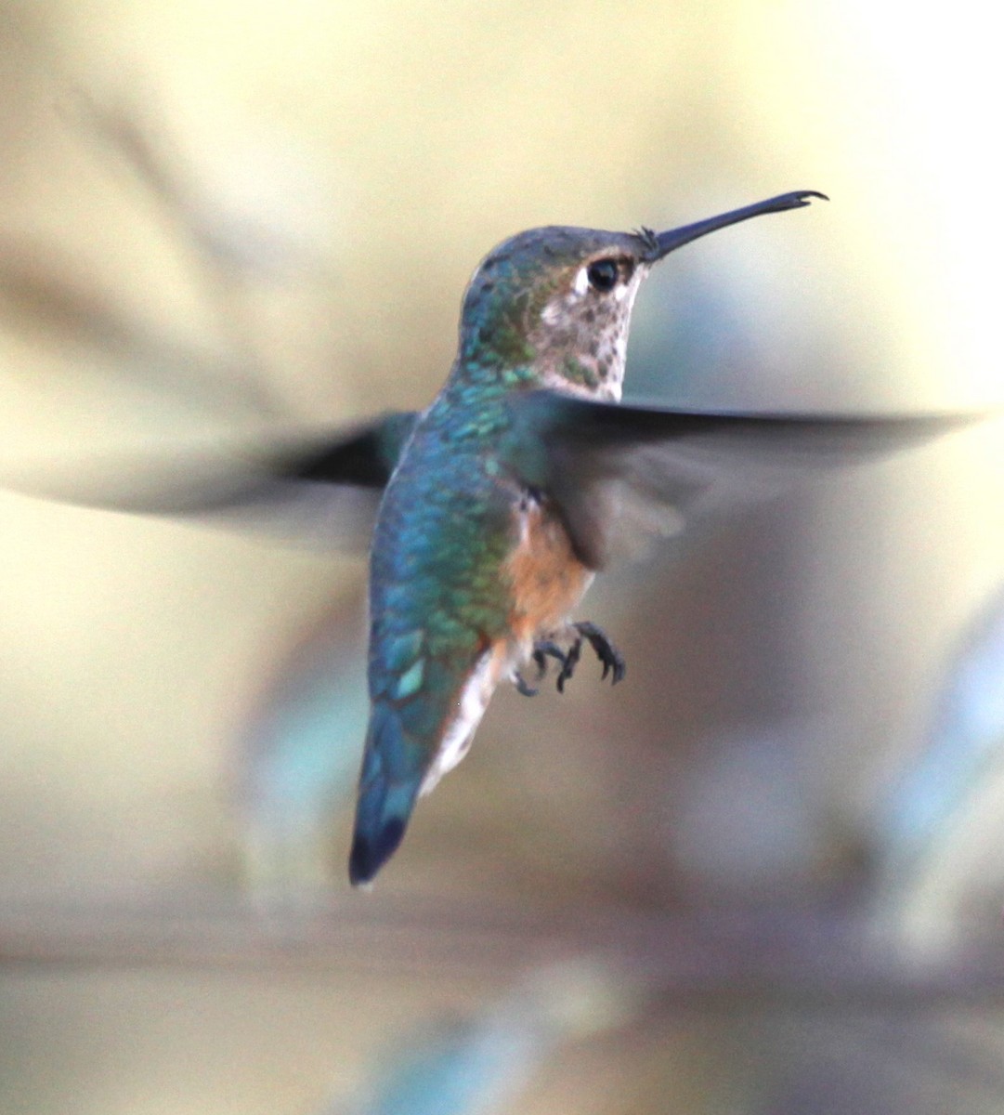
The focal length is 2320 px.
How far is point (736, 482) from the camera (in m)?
0.195
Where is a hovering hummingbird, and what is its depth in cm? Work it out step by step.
Position in the image: (525, 498)
Endpoints: (351, 880), (799, 190)
Span in the image = √((799 - 351)² + (880 - 190)²) = 823 px
Actual span ≈ 7.8 cm
Distance from the camera = focal length × actual span / span in the image = 2320 × 7.8 / 823 = 22.0 cm
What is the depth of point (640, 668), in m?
0.299
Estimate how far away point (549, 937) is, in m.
0.232
